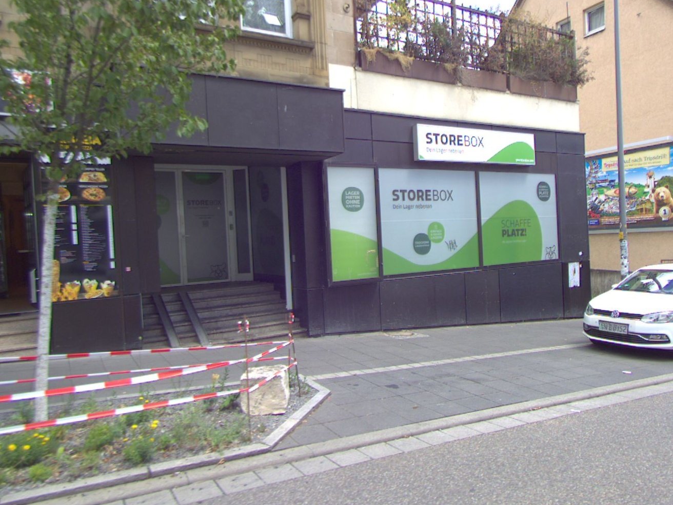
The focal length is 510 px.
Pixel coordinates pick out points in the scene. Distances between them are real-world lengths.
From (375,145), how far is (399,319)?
133 inches

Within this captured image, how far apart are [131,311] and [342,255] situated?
3.75 meters

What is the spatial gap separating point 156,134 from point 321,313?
5.35 m

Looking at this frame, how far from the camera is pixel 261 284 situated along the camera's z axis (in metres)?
10.5

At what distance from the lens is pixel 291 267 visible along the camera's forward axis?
31.7 feet

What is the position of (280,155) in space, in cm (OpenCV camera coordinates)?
(-102, -171, 931)

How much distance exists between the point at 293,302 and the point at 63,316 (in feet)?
12.8

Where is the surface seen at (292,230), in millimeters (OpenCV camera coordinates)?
(-829, -390, 9525)

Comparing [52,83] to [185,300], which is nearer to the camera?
[52,83]

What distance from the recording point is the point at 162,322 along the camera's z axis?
27.9 ft

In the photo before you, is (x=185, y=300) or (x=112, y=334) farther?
(x=185, y=300)

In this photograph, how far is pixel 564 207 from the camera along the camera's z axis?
12638 millimetres

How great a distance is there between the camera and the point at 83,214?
7.36 metres

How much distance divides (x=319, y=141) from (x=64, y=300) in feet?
14.4

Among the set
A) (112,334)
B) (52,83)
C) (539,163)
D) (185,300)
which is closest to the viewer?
(52,83)

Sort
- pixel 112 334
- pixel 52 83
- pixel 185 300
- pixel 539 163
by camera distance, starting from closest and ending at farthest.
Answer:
pixel 52 83
pixel 112 334
pixel 185 300
pixel 539 163

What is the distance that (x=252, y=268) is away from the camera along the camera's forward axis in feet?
38.3

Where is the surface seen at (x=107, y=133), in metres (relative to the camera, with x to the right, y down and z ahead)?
(-1.81, -0.90, 4.04)

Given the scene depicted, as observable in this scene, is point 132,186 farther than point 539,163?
No

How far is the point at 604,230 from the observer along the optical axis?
62.9ft

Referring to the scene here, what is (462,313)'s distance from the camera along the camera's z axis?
11.0m

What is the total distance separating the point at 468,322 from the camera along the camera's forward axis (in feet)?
35.5

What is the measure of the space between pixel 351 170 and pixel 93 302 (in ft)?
16.0
